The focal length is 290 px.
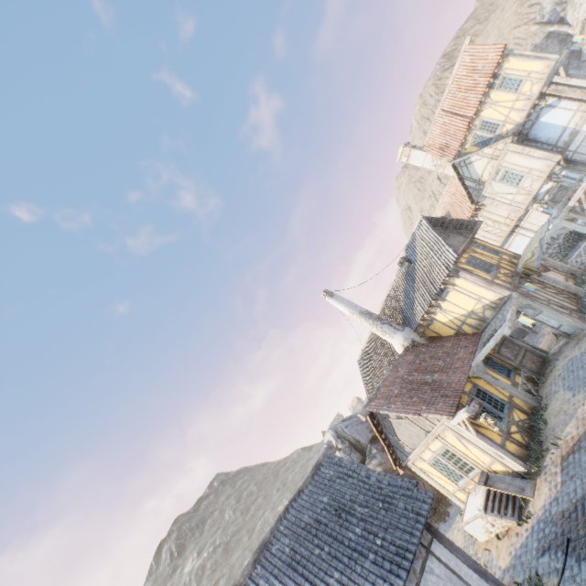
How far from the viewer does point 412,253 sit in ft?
60.6

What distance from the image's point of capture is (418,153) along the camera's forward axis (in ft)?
82.8

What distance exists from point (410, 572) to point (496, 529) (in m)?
5.14

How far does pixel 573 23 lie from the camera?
1593 inches

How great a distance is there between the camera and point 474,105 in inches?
798

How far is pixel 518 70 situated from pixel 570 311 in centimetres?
1572

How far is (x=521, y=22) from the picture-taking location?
65562 millimetres

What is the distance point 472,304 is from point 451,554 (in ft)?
36.5

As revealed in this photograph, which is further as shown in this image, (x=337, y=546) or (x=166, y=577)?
(x=166, y=577)

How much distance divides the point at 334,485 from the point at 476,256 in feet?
46.5

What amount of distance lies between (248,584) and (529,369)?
1460cm

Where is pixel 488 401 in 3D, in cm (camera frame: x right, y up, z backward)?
(839, -465, -1257)

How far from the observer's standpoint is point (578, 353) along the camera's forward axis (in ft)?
39.6

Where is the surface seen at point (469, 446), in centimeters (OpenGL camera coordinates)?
(686, -597, -1141)

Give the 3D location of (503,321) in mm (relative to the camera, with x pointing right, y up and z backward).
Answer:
(10629, -1459, -14820)

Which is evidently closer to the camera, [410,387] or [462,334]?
[410,387]

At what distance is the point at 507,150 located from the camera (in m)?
19.9

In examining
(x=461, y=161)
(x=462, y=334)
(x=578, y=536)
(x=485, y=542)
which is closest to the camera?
(x=578, y=536)

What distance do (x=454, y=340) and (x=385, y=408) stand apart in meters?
6.16

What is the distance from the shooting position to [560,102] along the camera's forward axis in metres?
18.3

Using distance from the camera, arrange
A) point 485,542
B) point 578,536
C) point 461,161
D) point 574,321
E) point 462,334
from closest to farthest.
point 578,536 → point 485,542 → point 574,321 → point 462,334 → point 461,161

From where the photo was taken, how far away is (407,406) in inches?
495

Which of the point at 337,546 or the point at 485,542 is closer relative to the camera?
the point at 337,546
